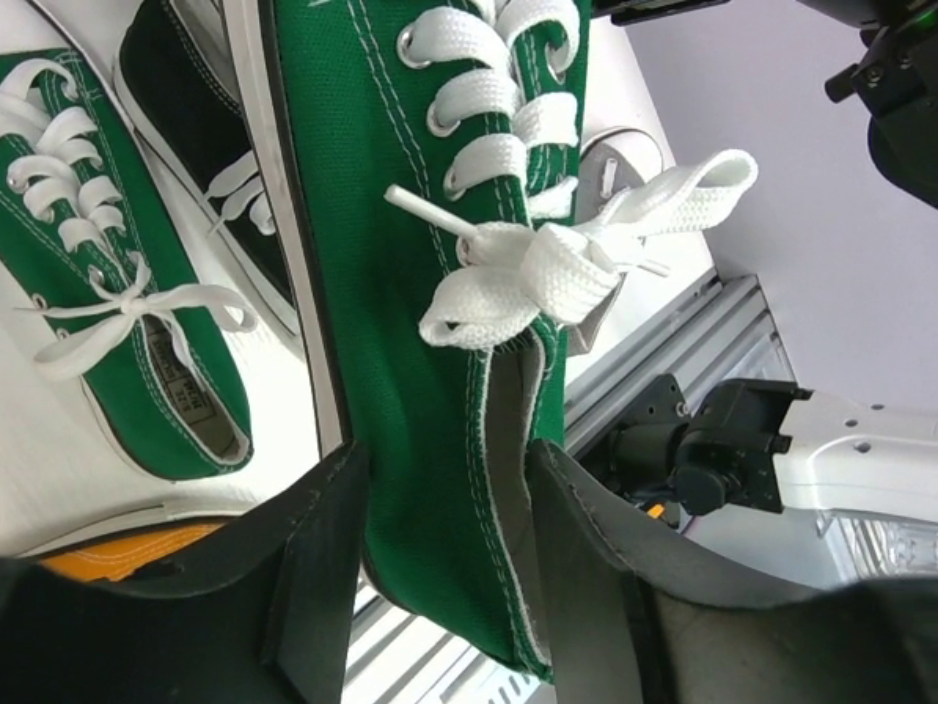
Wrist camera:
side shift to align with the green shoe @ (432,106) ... left: 0.4 cm
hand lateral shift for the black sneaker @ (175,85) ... left: 13.4 cm
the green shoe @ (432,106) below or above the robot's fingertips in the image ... above
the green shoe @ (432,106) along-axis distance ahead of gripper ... 4.4 cm
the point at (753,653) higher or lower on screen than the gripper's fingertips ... lower
